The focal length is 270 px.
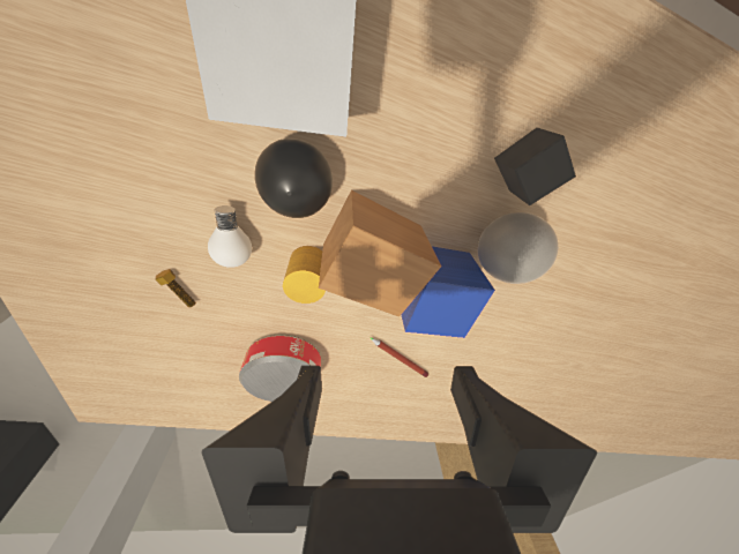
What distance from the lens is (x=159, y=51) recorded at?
154 mm

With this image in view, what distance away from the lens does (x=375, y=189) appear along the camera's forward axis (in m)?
0.211

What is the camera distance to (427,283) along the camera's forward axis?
0.654ft

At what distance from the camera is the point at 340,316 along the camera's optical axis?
29.1 centimetres

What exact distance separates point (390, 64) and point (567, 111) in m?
0.126

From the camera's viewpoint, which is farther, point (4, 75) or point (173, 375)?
point (173, 375)

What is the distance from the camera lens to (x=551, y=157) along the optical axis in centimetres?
17.4

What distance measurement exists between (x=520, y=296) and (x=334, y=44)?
0.911ft

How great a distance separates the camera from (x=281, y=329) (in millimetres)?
296

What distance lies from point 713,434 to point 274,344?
0.925 m

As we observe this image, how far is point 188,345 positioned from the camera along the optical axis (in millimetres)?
300

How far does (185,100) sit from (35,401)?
225.3 cm

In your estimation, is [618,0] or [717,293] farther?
[717,293]

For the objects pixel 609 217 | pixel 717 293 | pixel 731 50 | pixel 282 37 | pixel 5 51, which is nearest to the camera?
pixel 282 37

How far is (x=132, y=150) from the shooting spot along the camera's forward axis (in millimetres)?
183

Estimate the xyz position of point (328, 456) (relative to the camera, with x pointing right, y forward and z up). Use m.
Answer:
(-0.327, 2.179, -1.430)

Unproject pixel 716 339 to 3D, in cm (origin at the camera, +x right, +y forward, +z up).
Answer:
(46.9, 37.0, -8.5)
